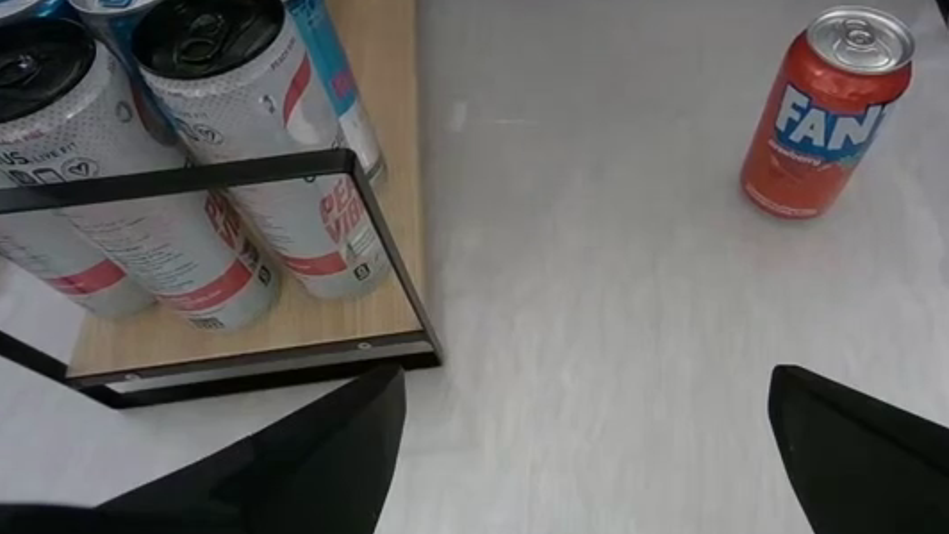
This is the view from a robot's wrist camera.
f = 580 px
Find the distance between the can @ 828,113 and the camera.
Around 12.1 in.
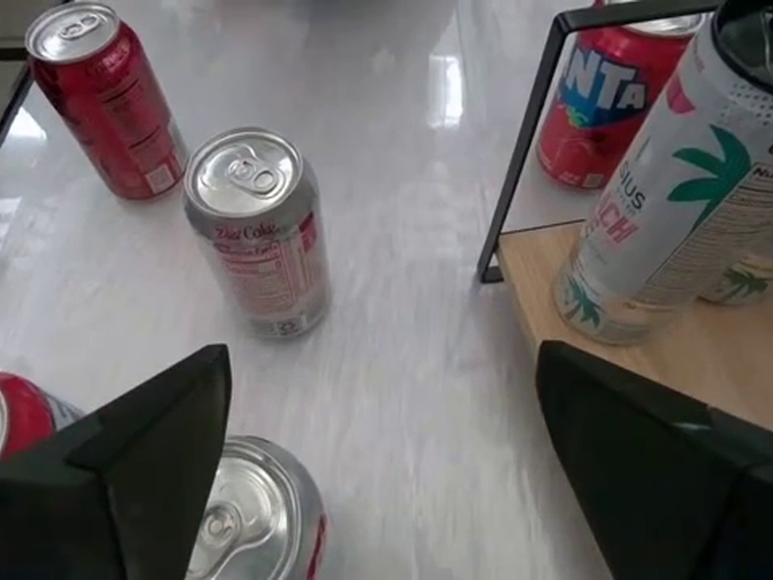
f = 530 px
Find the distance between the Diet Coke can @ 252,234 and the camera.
Around 9.1 in.
